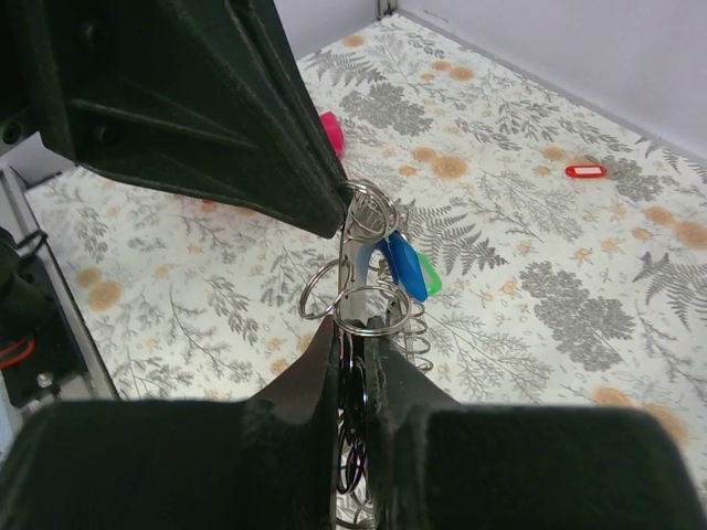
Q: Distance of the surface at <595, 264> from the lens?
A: About 0.470 m.
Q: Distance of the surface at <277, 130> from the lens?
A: About 0.114 m.
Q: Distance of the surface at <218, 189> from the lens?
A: About 0.134 m.
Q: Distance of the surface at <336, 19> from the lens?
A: About 0.824 m.
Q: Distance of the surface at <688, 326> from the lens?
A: About 0.421 m.
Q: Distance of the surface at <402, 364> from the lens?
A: About 0.098 m.
